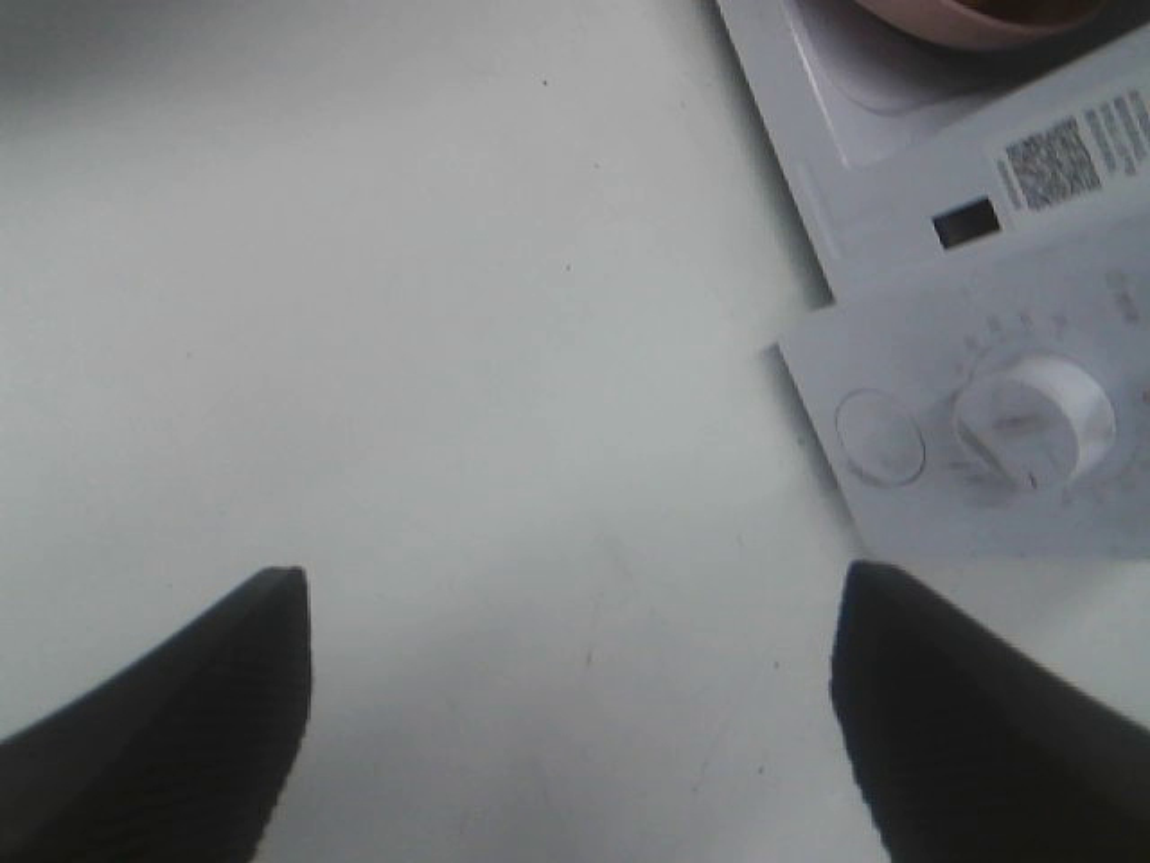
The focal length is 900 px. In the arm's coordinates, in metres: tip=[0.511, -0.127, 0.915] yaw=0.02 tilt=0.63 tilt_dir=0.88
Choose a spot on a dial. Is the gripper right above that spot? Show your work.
Dial: pixel (1034, 419)
Going straight down, the gripper lands at: (323, 549)
Error right in the picture ≈ 0.161 m
Error up in the picture ≈ 0.038 m
Picture right, in the arm's axes = (cos(yaw), sin(yaw)) = (cos(0.02), sin(0.02)) = (1.000, 0.020)
Picture up, in the arm's axes = (-sin(yaw), cos(yaw)) = (-0.020, 1.000)
Move = error right × picture right + error up × picture up = 0.161 × (1.000, 0.020) + 0.038 × (-0.020, 1.000) = (0.160, 0.041) m
Target = tip + move = (0.511, -0.127) + (0.160, 0.041) = (0.671, -0.086) m
Length of the move = √(0.160² + 0.041²) = 0.165 m
Lined up (within 0.02 m)? 0.165 ≥ 0.02, so no
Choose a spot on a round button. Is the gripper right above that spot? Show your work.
Round button: pixel (881, 437)
Going straight down, the gripper lands at: (323, 549)
Error right in the picture ≈ 0.179 m
Error up in the picture ≈ 0.036 m
Picture right, in the arm's axes = (cos(yaw), sin(yaw)) = (cos(0.02), sin(0.02)) = (1.000, 0.020)
Picture up, in the arm's axes = (-sin(yaw), cos(yaw)) = (-0.020, 1.000)
Move = error right × picture right + error up × picture up = 0.179 × (1.000, 0.020) + 0.036 × (-0.020, 1.000) = (0.178, 0.040) m
Target = tip + move = (0.511, -0.127) + (0.178, 0.040) = (0.689, -0.087) m
Length of the move = √(0.178² + 0.040²) = 0.182 m
Lined up (within 0.02 m)? 0.182 ≥ 0.02, so no
